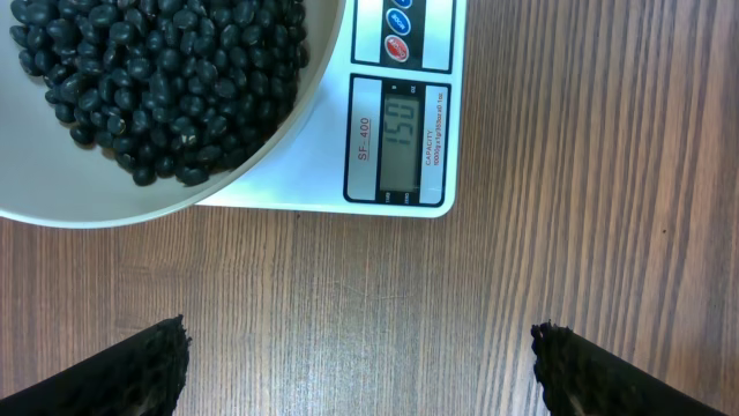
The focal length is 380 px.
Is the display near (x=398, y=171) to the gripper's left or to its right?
right
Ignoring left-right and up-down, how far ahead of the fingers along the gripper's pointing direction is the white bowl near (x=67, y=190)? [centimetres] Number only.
6.2
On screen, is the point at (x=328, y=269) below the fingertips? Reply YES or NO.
NO
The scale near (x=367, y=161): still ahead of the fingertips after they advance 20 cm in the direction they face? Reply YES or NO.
NO
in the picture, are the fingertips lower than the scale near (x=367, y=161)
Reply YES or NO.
YES
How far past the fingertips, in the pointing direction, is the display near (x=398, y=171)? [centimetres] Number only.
11.9
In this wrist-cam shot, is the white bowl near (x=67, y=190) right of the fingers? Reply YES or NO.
NO
